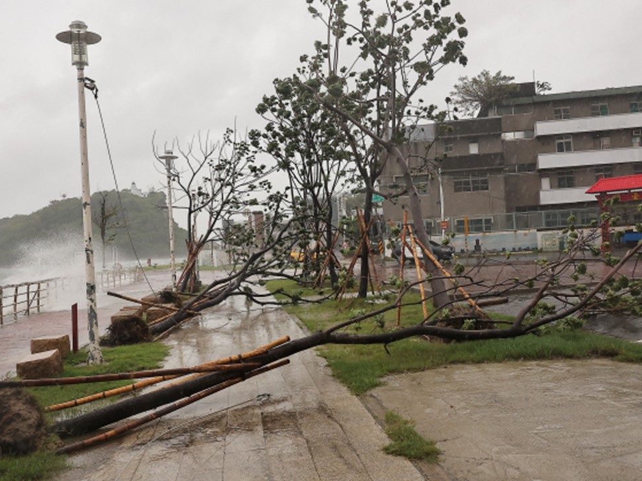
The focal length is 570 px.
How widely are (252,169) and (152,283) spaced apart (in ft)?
49.6

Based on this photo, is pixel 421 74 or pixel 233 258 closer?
pixel 421 74

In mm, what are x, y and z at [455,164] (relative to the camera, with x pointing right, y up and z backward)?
(10631, 6018, -46175)

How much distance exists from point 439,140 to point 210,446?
137ft

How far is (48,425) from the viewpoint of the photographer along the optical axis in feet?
17.3

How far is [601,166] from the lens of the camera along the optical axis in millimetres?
45231

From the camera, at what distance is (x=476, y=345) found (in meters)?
8.03

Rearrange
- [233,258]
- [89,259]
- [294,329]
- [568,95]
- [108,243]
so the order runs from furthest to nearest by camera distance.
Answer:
[568,95]
[108,243]
[233,258]
[294,329]
[89,259]

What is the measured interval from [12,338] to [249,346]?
6.87 metres

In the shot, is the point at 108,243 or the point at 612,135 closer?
the point at 108,243

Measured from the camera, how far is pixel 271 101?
1789 cm

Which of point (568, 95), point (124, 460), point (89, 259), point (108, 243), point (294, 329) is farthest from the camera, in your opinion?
point (568, 95)

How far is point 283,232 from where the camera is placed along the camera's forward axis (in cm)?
1515

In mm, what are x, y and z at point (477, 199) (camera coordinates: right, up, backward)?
(12121, 3194, -45331)

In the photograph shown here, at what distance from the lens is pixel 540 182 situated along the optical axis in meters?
45.8

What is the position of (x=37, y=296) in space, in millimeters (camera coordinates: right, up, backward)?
(-10052, -2002, -19698)

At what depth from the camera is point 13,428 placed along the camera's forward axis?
4850mm

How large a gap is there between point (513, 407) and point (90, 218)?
21.5 feet

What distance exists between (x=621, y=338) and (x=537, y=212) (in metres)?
32.0

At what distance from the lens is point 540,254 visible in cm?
3598

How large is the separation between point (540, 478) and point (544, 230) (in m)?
37.5

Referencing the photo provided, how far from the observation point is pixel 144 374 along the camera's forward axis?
202 inches
